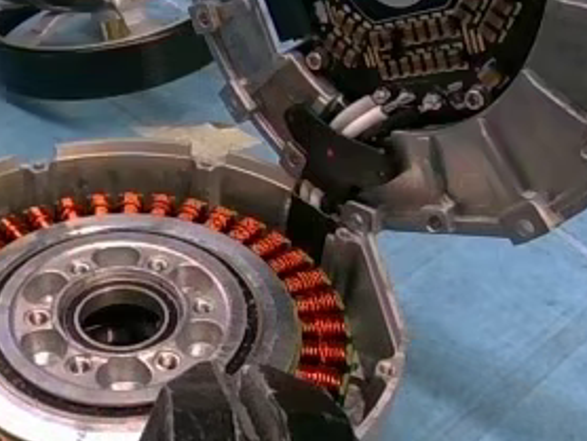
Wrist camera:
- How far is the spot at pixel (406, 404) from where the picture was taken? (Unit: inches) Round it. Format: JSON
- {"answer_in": 7}
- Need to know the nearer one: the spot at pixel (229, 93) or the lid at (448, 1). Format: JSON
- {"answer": "lid at (448, 1)"}
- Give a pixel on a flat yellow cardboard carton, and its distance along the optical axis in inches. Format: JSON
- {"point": null, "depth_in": null}
